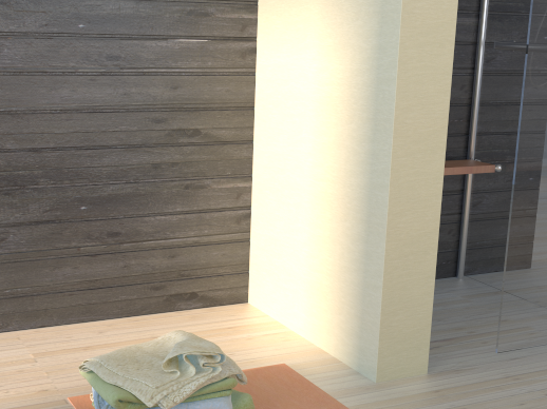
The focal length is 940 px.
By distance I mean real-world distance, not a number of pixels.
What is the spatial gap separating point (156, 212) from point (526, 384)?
4.61 ft

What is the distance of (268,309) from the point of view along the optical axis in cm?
349

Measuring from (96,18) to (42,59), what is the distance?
229 millimetres

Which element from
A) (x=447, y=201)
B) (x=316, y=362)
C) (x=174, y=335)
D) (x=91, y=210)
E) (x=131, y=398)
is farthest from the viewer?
(x=447, y=201)

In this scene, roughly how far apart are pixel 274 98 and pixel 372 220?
2.38 feet

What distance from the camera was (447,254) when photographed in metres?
4.07

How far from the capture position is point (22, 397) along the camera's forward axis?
267 cm

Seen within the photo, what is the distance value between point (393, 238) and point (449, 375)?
20.2 inches

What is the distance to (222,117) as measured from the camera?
3437 millimetres

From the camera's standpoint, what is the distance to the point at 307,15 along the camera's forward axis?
3.12 metres

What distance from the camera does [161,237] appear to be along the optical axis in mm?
3414

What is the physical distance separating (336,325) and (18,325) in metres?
1.10

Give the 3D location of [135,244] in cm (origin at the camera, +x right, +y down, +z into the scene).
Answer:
(-50, 14, 337)

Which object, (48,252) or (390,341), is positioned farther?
(48,252)

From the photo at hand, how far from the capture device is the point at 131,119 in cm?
327

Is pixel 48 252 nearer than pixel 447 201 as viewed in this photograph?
Yes

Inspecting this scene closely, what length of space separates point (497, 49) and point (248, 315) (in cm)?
146

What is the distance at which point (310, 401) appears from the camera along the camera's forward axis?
2724 mm

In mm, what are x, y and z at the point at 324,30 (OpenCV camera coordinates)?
(164, -559, 3029)

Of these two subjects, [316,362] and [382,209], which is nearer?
[382,209]

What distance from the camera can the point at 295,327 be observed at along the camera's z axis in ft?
10.9

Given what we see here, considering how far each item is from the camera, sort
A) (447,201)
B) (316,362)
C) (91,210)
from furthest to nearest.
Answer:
(447,201) > (91,210) > (316,362)

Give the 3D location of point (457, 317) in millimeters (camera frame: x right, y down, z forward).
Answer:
(701, 433, 3562)
